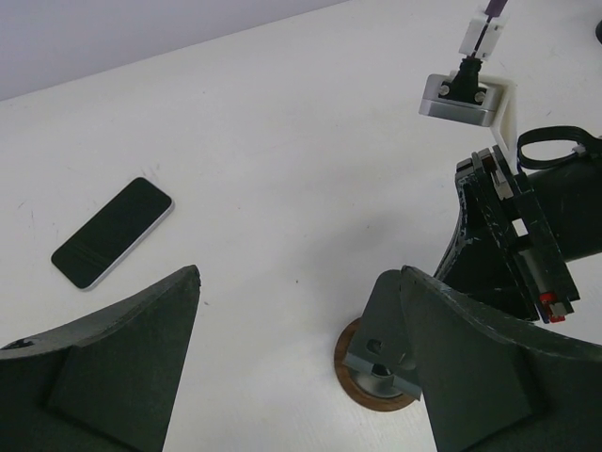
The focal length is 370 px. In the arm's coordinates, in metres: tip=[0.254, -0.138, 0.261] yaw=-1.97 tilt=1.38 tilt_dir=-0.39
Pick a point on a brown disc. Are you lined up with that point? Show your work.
Brown disc: pixel (371, 402)
Where the gripper would land if lowered straight down: (312, 367)
Gap right in the image ≈ 0.057 m
Gap up in the image ≈ -0.034 m
Image right, in the arm's axes = (cos(yaw), sin(yaw)) = (cos(-1.97), sin(-1.97)) = (-0.389, -0.921)
Image up, in the arm's axes = (-sin(yaw), cos(yaw)) = (0.921, -0.389)
Move = gap right · image right + gap up · image up = 0.057 · (-0.389, -0.921) + (-0.034) · (0.921, -0.389) = (-0.053, -0.039) m
Goal = tip + move = (0.254, -0.138) + (-0.053, -0.039) = (0.201, -0.177) m
Length of the move = √((-0.053)² + (-0.039)²) = 0.066 m
Lined up (within 0.02 m)? 0.066 ≥ 0.02, so no
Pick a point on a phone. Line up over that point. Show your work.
Phone: pixel (103, 242)
Where the gripper would land if lowered straight down: (312, 367)
Gap right in the image ≈ -0.245 m
Gap up in the image ≈ 0.139 m
Image right, in the arm's axes = (cos(yaw), sin(yaw)) = (cos(-1.97), sin(-1.97)) = (-0.389, -0.921)
Image up, in the arm's axes = (-sin(yaw), cos(yaw)) = (0.921, -0.389)
Move = gap right · image right + gap up · image up = -0.245 · (-0.389, -0.921) + 0.139 · (0.921, -0.389) = (0.223, 0.172) m
Goal = tip + move = (0.254, -0.138) + (0.223, 0.172) = (0.477, 0.034) m
Length of the move = √(0.223² + 0.172²) = 0.282 m
Lined up already (within 0.02 m)? 0.282 ≥ 0.02, so no
